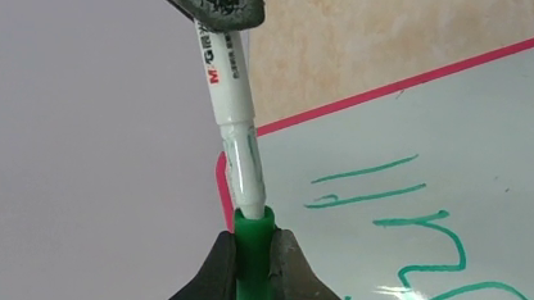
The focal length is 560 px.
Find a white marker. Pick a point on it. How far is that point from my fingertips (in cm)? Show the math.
Where the fingertips would meet: at (256, 244), depth: about 14.9 cm
White marker: at (218, 44), depth: about 13.0 cm
Ahead = object depth - fingertip depth = 13.0 - 14.9 = -1.9 cm
Right of the fingertips: about -0.9 cm
Down from the fingertips: about -4.9 cm
Total distance = sqrt(ahead^2 + right^2 + down^2) = sqrt((-1.9)^2 + (-0.9)^2 + (-4.9)^2) = 5.3 cm
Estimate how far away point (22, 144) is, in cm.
65.7
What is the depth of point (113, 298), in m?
0.697
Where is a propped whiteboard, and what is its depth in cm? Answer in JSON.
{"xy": [533, 200], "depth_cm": 28.5}
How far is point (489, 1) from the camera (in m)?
0.454
